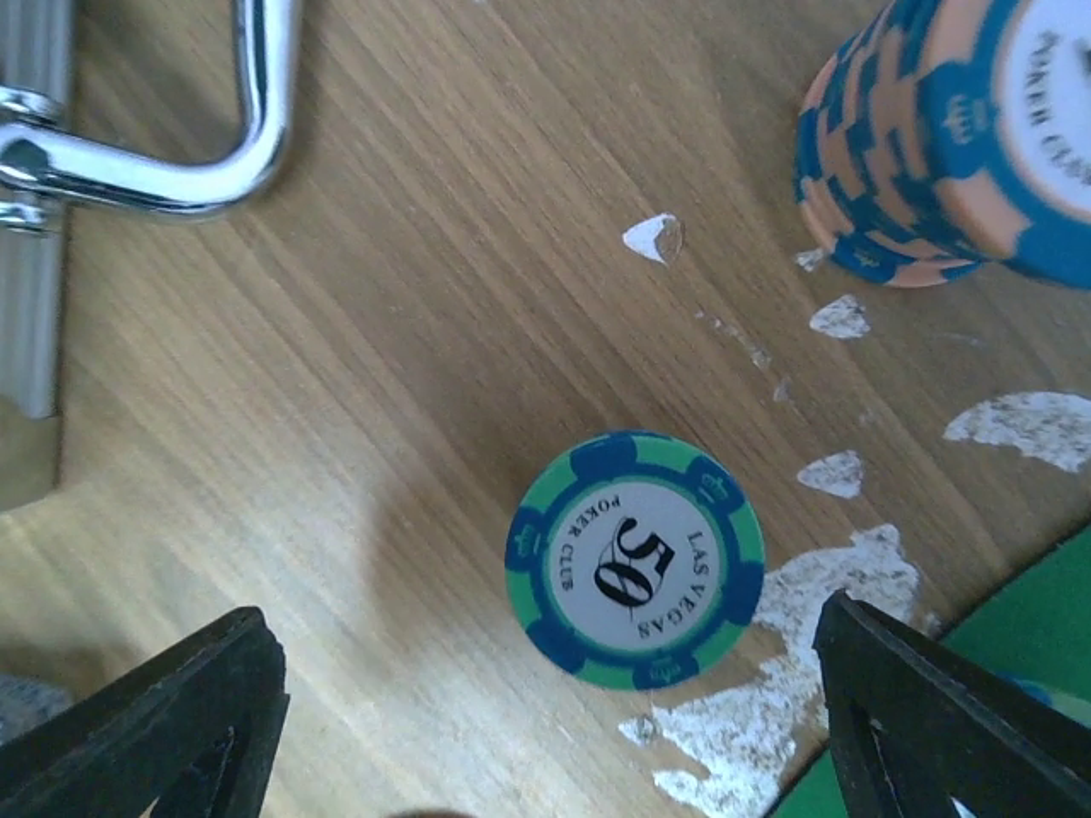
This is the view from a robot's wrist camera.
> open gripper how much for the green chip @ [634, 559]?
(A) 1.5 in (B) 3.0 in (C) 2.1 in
(A)
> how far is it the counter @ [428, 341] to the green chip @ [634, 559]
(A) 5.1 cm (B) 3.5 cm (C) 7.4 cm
(A)
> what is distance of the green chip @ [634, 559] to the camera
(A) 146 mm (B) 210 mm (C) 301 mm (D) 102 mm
(D)
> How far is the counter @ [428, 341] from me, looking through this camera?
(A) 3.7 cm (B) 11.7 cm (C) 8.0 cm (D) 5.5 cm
(B)
